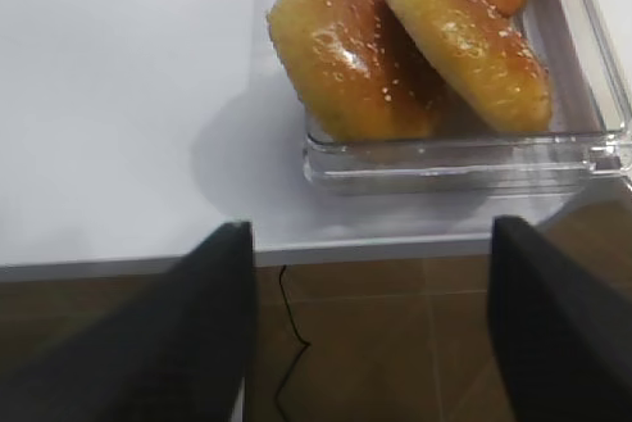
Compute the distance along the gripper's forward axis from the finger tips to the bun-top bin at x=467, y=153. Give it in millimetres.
138

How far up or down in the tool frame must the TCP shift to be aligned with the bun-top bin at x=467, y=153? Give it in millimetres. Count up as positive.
-29

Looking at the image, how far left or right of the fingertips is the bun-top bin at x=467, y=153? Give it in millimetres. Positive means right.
+43

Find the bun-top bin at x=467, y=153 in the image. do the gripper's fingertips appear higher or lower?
lower

